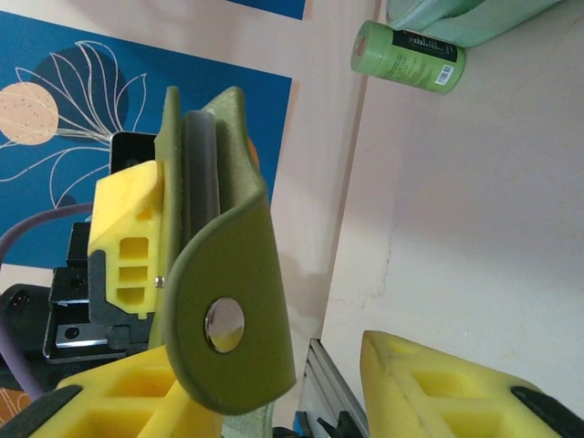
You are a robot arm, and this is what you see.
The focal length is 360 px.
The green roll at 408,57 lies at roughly 35 centimetres from the camera.
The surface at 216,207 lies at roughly 9 centimetres from the camera.
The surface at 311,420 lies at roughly 63 centimetres from the camera.
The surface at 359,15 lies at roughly 68 centimetres from the camera.
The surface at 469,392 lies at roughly 7 centimetres from the camera.
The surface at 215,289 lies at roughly 7 centimetres from the camera.
